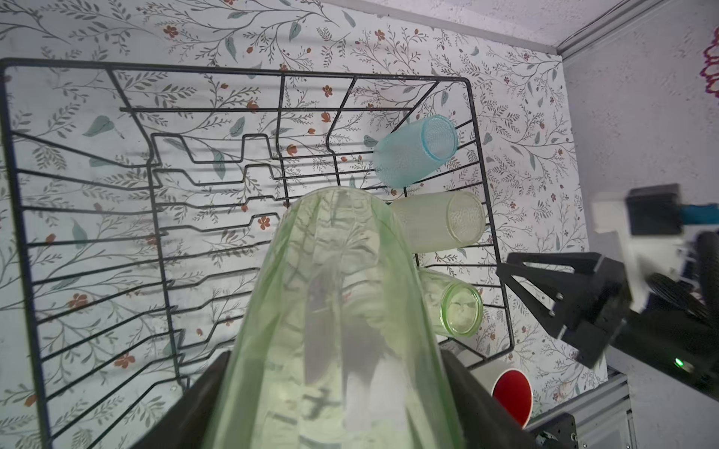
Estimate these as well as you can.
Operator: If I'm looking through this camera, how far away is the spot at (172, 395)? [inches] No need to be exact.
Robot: 11 inches
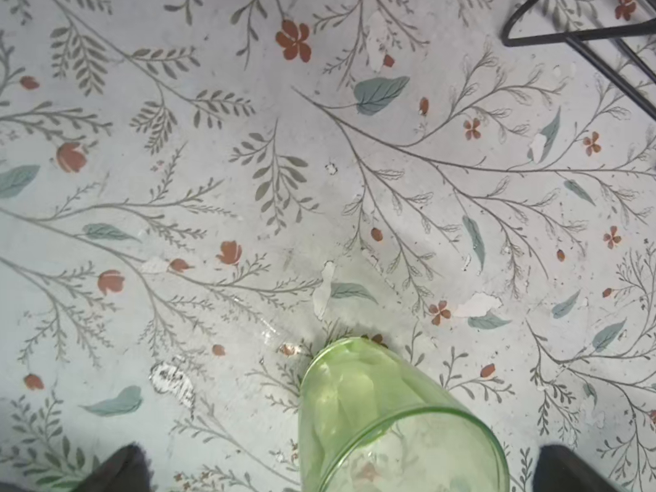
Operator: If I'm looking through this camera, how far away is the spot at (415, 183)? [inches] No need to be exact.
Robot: 9 inches
